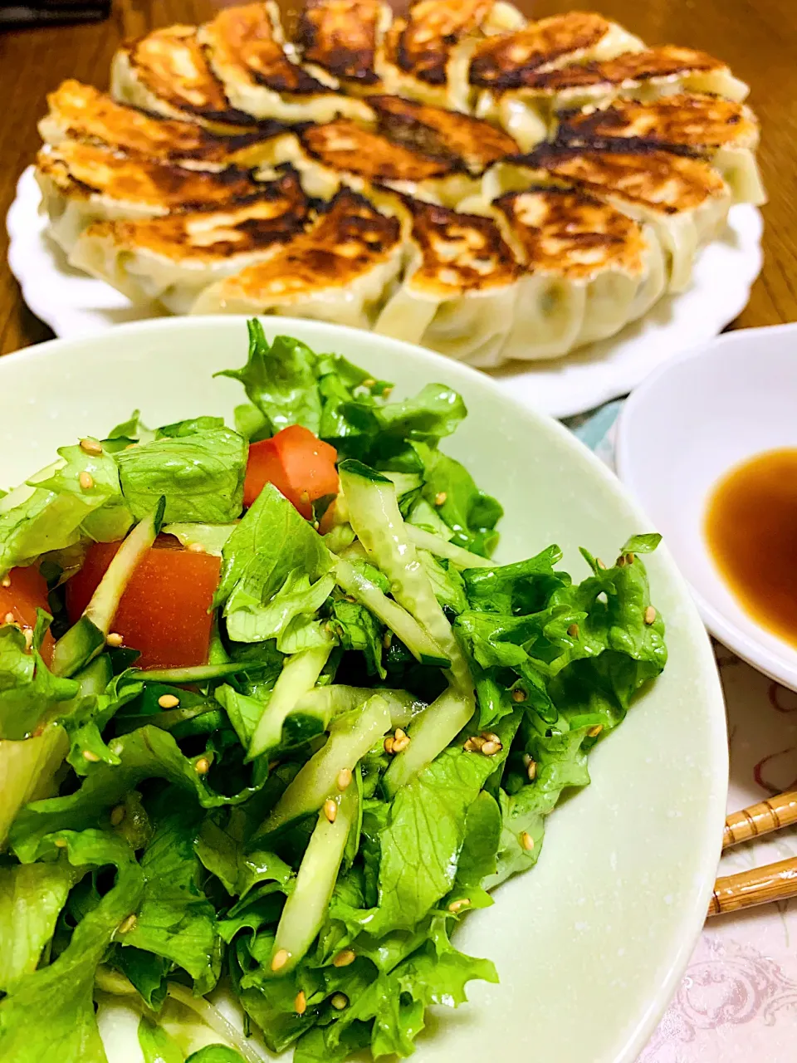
bigger in real life the gyoza dumpling at (606, 87) or the sliced cucumber at (398, 557) = The gyoza dumpling
the red tomato piece at (156, 602) span across = 29 mm
depth reading for the red tomato piece at (156, 602) = 250 mm
